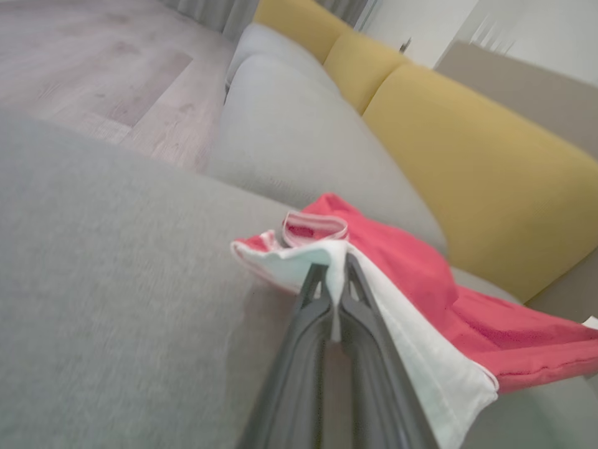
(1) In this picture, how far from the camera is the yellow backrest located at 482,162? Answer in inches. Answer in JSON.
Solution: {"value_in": 30.5}
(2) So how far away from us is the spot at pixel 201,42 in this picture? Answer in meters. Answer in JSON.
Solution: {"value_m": 2.459}
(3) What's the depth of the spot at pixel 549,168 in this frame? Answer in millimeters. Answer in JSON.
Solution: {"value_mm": 623}
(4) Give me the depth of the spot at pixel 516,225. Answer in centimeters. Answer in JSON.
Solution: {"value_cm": 65.1}
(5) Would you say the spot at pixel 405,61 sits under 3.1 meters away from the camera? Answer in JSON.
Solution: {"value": true}
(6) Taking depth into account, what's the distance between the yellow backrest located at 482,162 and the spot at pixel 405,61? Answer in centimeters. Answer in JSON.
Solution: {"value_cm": 97.1}
